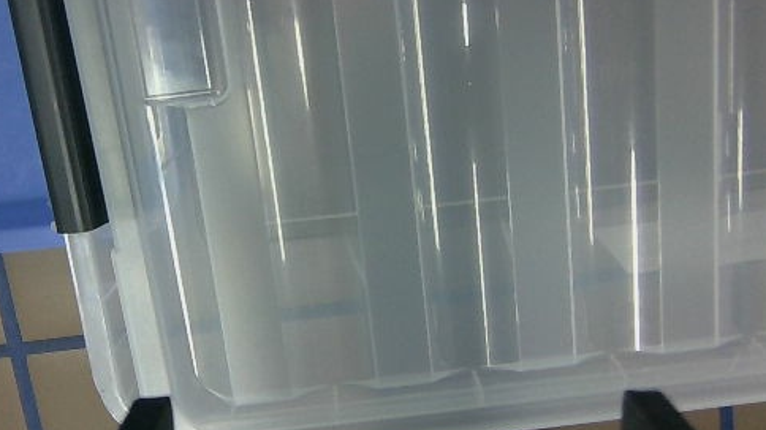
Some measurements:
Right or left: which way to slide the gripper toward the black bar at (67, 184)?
The answer is left.
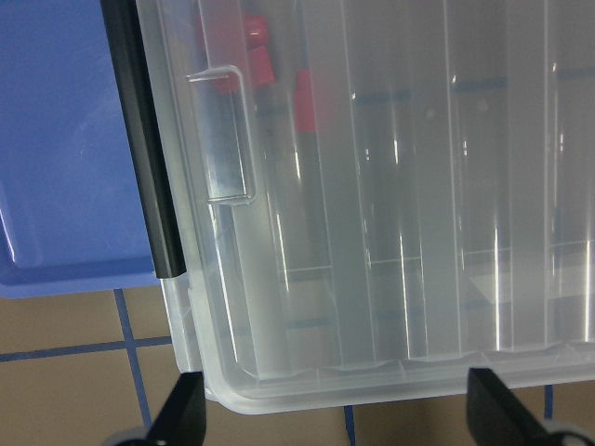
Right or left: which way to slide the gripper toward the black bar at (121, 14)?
The answer is left.
